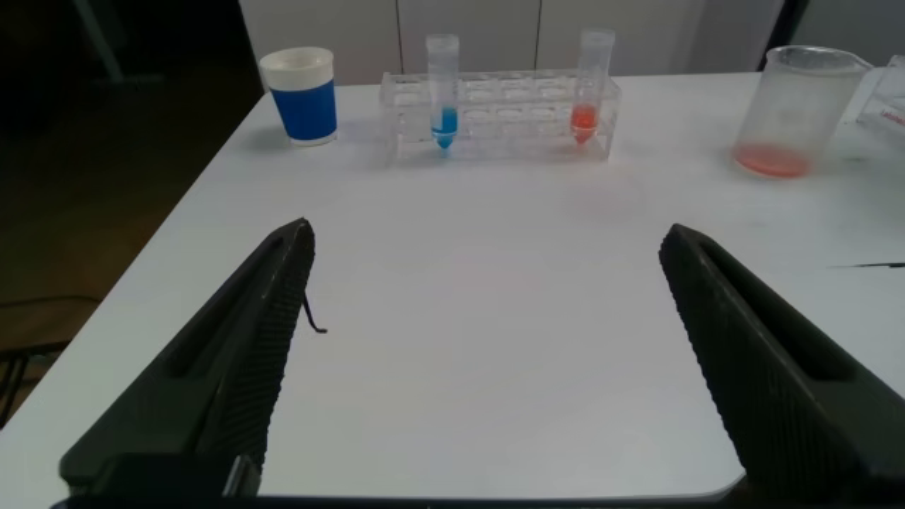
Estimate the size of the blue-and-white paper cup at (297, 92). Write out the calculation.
True span ≈ 10.7 cm
Opposite edges: (295, 49), (300, 145)
Span in the image = √((300 - 295)² + (145 - 49)²) = 96 px
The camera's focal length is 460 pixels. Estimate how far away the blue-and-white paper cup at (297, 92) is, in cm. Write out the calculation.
Distance from the camera = focal length × true span / span in the image = 460 × 10.7 / 96 = 51.3 cm
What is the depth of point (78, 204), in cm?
182.9
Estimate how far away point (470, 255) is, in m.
0.37
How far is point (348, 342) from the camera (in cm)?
30.9
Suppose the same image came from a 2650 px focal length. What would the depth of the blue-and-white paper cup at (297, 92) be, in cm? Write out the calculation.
Distance from the camera = focal length × true span / span in the image = 2650 × 10.7 / 96 = 295.4 cm
